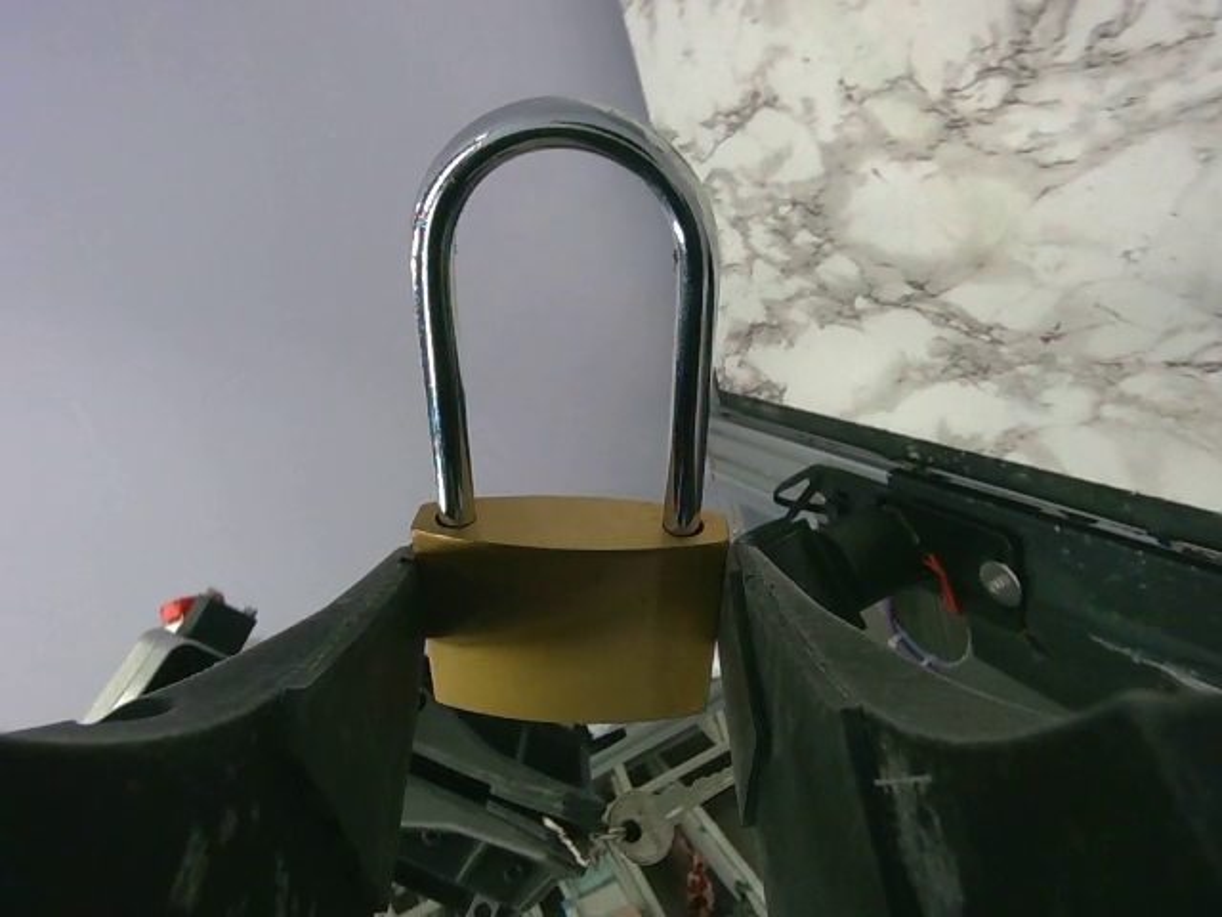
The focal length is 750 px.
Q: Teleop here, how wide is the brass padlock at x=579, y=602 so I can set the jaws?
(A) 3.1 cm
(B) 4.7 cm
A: (B) 4.7 cm
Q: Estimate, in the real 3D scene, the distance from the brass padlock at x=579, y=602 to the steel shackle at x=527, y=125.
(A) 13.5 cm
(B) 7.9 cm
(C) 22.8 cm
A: (B) 7.9 cm
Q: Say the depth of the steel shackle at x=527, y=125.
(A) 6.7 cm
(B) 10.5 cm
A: (B) 10.5 cm
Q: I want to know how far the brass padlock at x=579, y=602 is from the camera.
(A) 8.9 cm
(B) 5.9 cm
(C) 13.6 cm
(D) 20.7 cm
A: (C) 13.6 cm
